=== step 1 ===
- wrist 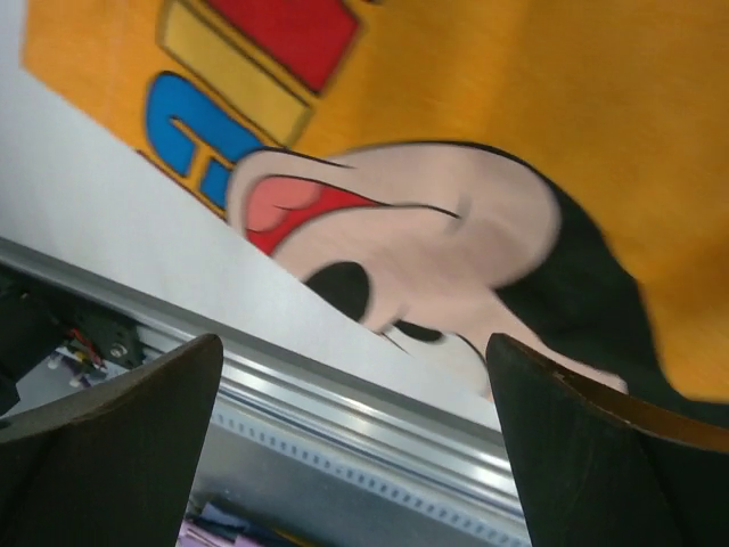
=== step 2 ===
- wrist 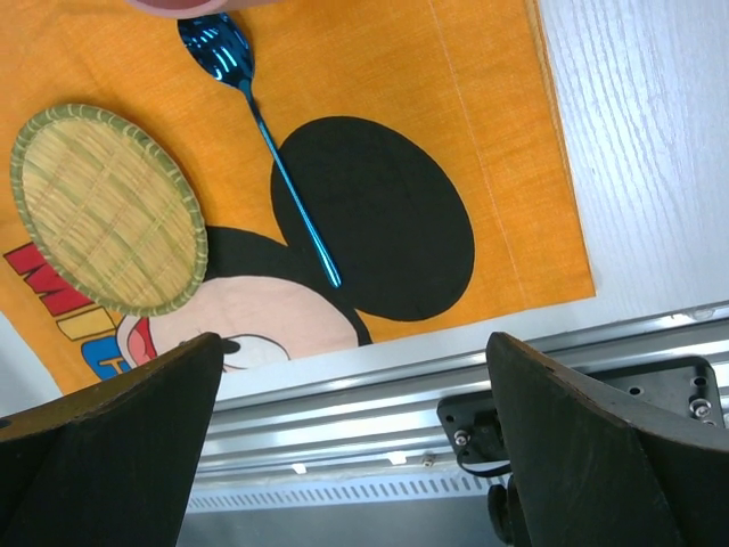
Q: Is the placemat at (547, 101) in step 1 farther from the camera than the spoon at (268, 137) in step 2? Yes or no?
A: No
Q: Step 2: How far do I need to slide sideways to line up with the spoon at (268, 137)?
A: 6.2 cm to the left
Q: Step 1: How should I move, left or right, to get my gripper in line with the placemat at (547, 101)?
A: Right
